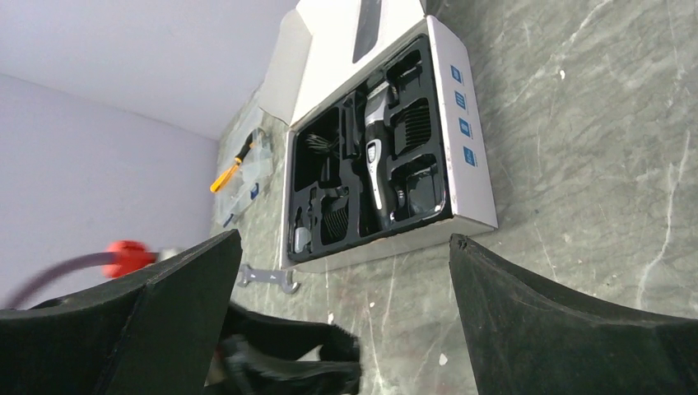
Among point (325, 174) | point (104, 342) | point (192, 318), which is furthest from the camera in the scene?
point (325, 174)

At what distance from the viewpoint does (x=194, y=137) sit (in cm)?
102.5

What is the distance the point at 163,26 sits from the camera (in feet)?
2.327

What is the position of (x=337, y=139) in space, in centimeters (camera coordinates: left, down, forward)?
(2.3, -7.3, 46.5)

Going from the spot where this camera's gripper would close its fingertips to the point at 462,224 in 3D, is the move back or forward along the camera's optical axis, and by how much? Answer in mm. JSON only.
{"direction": "forward", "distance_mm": 139}

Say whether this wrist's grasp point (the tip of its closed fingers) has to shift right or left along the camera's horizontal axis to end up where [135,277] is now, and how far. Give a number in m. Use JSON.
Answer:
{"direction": "left", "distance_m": 0.053}

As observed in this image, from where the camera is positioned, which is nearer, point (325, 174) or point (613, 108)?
point (613, 108)

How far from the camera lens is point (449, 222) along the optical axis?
281 mm

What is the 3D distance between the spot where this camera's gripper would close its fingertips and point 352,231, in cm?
22.7

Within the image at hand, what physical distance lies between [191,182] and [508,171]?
87.6cm

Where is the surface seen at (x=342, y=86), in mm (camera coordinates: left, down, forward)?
(16, -136, 445)

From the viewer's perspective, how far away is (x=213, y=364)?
20.5cm

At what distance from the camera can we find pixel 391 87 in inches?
15.91

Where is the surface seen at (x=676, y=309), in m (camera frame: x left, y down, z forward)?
(-0.189, 0.067, 0.208)

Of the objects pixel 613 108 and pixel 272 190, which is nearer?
pixel 613 108

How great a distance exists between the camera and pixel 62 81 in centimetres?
81.6

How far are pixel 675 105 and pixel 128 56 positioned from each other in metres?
0.916

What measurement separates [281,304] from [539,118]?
0.445m

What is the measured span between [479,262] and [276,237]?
0.545 meters

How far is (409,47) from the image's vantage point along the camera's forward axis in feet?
1.211

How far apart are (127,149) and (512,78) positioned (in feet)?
2.995

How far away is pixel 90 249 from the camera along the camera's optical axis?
2.513 ft

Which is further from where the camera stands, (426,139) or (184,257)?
(426,139)

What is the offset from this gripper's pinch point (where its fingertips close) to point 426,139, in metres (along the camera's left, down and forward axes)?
(-0.071, -0.071, 0.181)

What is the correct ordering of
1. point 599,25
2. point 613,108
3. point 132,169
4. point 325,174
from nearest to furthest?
point 613,108, point 599,25, point 325,174, point 132,169

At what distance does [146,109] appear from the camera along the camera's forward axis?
3.047 feet

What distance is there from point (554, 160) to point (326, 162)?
0.966 feet
